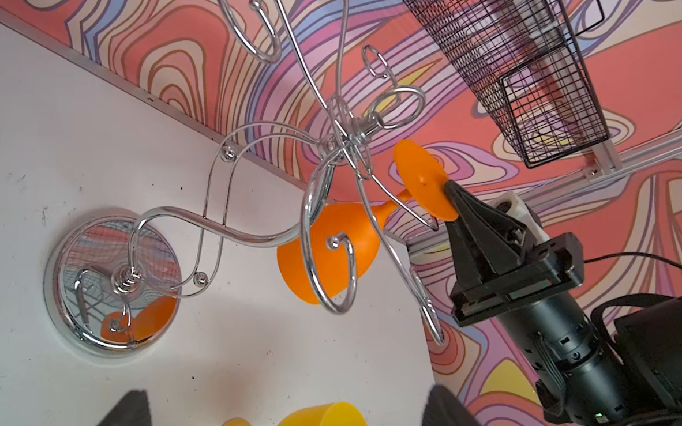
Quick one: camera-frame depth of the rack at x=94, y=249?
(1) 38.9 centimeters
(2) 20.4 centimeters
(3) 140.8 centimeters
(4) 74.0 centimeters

1

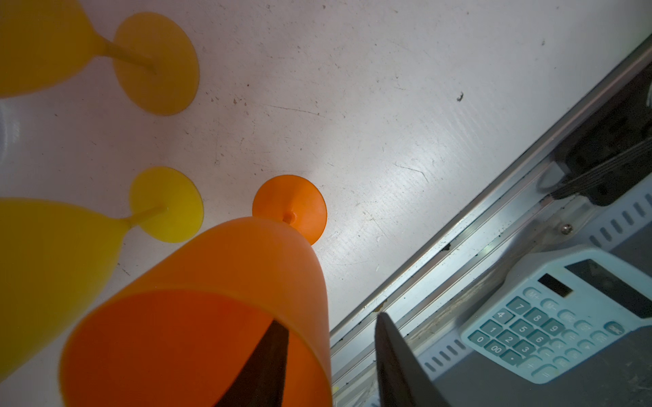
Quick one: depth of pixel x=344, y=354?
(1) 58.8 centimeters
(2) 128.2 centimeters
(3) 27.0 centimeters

3

